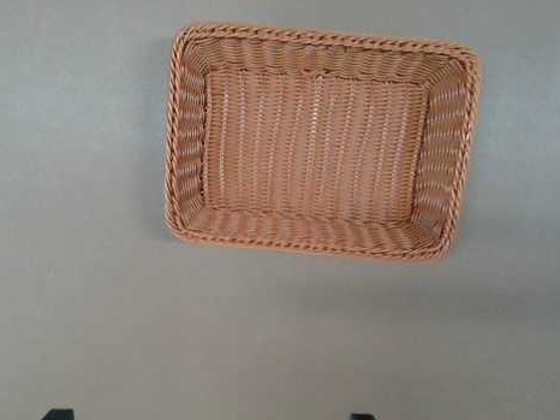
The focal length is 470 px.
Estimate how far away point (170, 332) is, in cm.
65.0
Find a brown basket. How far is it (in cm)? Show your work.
Position in the image: (319, 142)
Edge pixels: (167, 129), (469, 154)
Size in the image = √((469 - 167)² + (154 - 129)²) = 303 px
Physical size ≈ 34.4 cm
Depth = focal length × physical size / size in the image = 470 × 34.4 / 303 = 53.4 cm
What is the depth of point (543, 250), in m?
0.61
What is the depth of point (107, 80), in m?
0.58
